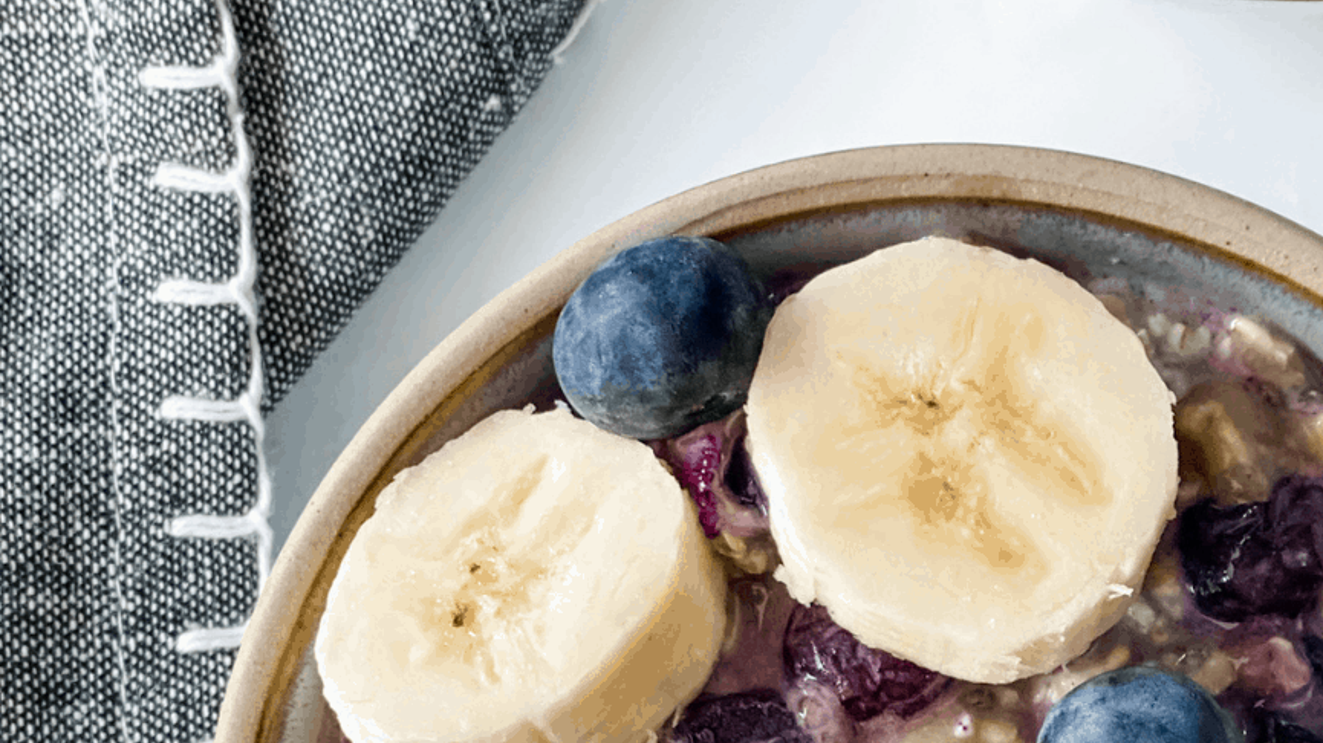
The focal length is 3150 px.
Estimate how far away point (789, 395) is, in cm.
24.6
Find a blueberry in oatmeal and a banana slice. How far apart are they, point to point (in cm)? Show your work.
Blueberry in oatmeal: at (661, 338), depth: about 24.0 cm
Banana slice: at (962, 454), depth: about 24.8 cm
Offset in the image plane: about 2.4 cm
Depth offset = 24.8 - 24.0 = 0.8 cm
Total distance = sqrt(offset in the image plane^2 + depth offset^2) = sqrt(2.4^2 + 0.8^2) = 2.5 cm
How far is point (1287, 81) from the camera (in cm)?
29.2
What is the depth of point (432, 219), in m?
0.290
